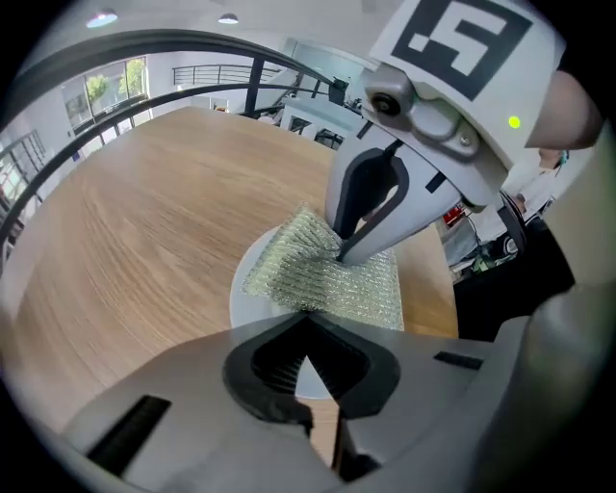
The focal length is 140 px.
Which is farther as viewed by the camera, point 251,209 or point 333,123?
point 333,123

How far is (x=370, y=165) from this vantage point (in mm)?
107

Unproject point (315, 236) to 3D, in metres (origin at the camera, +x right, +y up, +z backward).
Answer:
(0.008, 0.007, -0.129)

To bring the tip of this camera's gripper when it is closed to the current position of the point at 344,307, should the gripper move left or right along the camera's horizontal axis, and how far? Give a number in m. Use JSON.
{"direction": "right", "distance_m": 0.026}

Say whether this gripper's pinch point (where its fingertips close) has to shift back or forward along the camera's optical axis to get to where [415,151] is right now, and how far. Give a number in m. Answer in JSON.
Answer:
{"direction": "back", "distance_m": 0.034}

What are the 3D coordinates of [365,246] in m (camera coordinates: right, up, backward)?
(0.049, -0.002, -0.116)

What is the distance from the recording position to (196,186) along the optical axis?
16.6cm

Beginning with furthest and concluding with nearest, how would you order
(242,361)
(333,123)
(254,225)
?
1. (333,123)
2. (254,225)
3. (242,361)

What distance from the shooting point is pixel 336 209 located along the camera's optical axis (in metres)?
0.133

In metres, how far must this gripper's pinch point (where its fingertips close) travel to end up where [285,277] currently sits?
0.037

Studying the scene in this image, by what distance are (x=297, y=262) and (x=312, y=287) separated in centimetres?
2.5

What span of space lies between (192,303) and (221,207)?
0.112 m

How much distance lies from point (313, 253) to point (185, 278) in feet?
0.395

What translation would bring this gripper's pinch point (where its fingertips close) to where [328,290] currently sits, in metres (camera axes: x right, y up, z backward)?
(0.012, 0.012, -0.014)

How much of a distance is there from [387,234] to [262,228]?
4.87 inches

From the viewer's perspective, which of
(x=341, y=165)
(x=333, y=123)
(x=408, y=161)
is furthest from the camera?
(x=333, y=123)

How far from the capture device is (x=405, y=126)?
7.2 centimetres

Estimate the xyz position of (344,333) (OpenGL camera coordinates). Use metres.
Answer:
(0.021, -0.050, -0.073)

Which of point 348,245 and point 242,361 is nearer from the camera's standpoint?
point 242,361

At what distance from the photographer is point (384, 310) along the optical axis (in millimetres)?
125

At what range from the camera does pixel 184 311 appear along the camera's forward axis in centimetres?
9.4

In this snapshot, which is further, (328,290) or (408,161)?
(328,290)

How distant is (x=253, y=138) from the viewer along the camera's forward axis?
272 millimetres

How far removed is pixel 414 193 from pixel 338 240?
0.074 m

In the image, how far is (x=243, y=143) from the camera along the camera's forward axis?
0.249 metres

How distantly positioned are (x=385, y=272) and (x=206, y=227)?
0.197 metres

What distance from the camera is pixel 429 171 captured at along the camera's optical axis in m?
0.072
